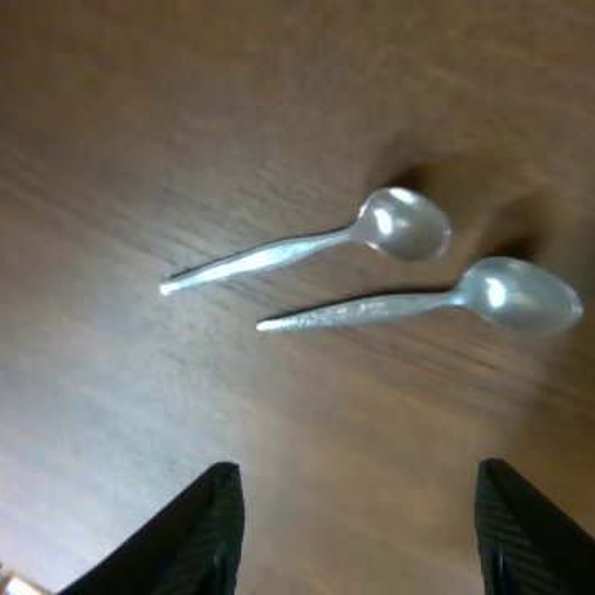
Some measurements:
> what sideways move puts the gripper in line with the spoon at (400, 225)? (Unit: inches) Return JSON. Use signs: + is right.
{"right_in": 0.5}
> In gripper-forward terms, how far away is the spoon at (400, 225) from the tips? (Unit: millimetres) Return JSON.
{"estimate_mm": 109}
